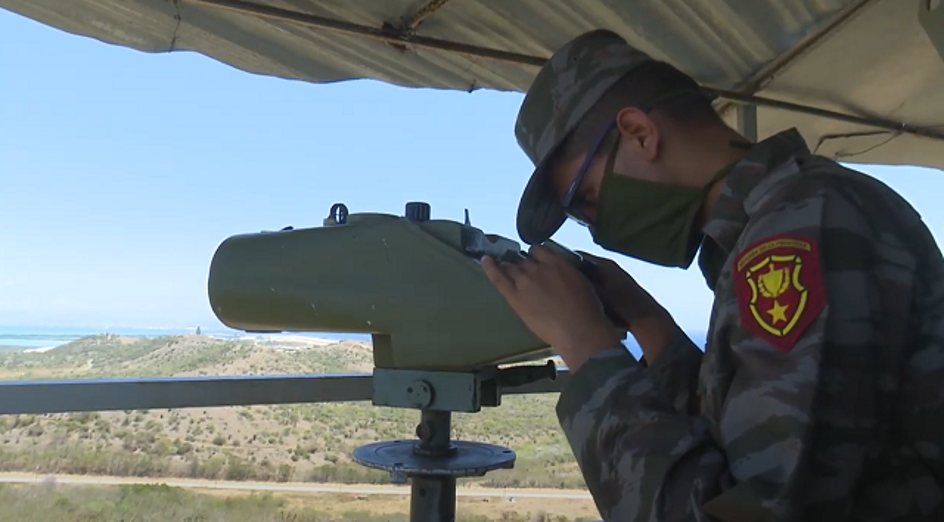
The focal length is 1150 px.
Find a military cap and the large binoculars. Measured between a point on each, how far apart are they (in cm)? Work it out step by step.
Military cap: at (564, 115), depth ≈ 130.4 cm
Large binoculars: at (379, 288), depth ≈ 148.4 cm
Gap in the image plane ≈ 29.9 cm
Depth gap = 148.4 − 130.4 = 18.0 cm
Straight-line distance = √(gap in the image plane² + depth gap²) = √(29.9² + 18.0²) = 34.9 cm
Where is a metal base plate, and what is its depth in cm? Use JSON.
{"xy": [435, 465], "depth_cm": 155.6}
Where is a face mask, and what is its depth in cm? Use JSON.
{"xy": [649, 217], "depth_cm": 126.0}
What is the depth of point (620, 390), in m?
1.114
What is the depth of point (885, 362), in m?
1.017
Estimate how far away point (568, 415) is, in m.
1.147
